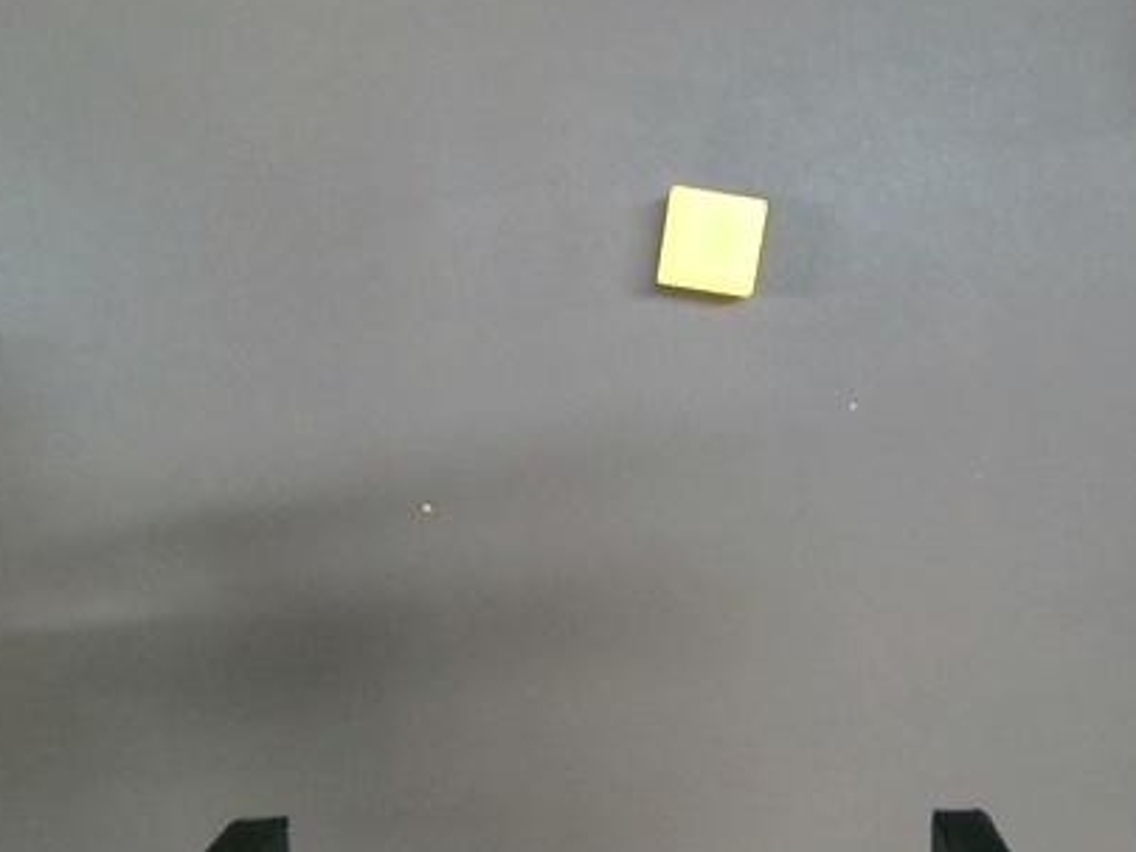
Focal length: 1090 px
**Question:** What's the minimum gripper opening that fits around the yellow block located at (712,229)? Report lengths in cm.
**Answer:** 4.8 cm.

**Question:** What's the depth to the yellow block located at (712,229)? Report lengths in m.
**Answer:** 0.540 m.

